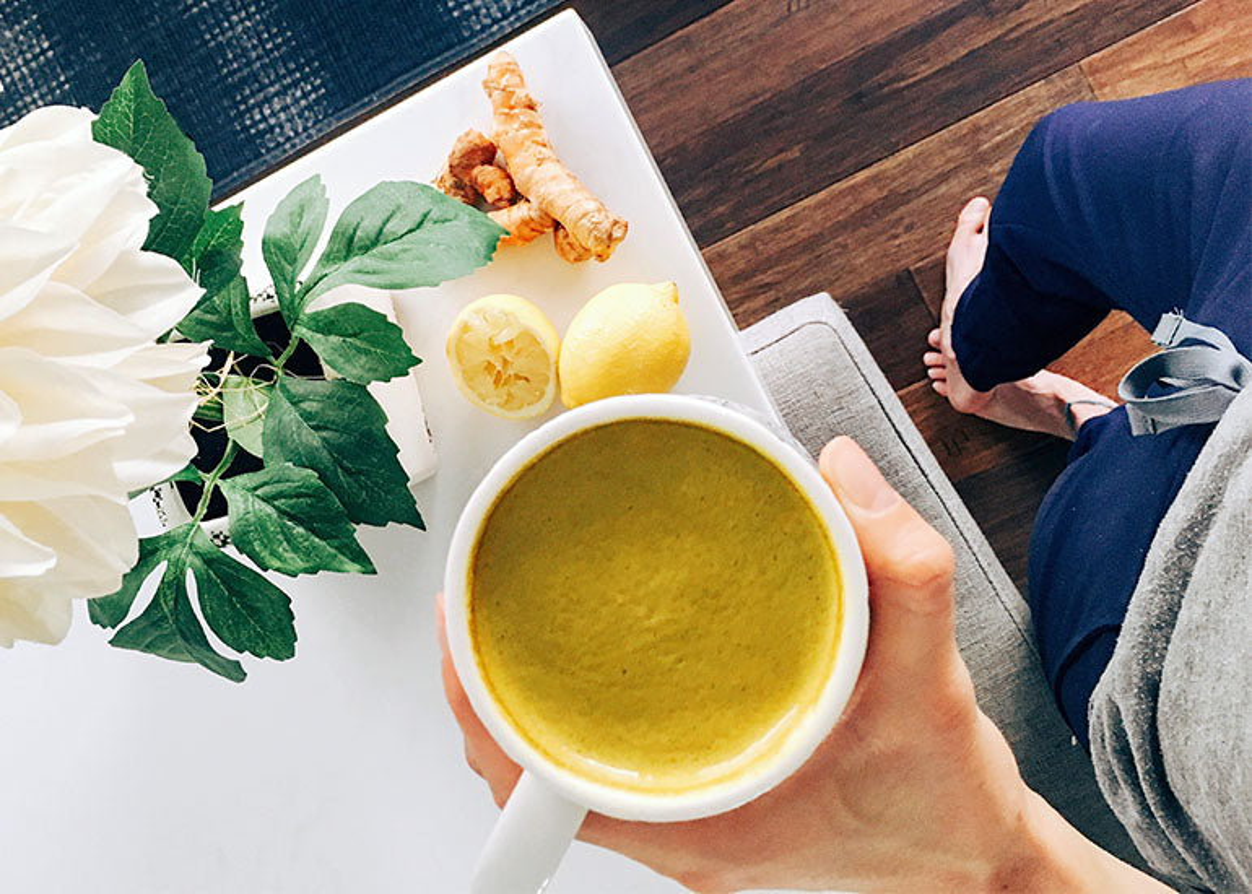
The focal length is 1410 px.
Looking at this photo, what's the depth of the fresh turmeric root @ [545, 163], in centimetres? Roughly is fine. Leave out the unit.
67
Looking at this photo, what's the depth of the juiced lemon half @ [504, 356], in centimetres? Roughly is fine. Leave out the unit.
66
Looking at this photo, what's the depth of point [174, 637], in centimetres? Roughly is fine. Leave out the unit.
57
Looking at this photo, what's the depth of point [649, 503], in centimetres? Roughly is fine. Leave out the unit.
56
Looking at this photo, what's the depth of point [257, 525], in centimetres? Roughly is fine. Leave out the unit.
54
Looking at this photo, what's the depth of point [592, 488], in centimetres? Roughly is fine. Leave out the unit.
56
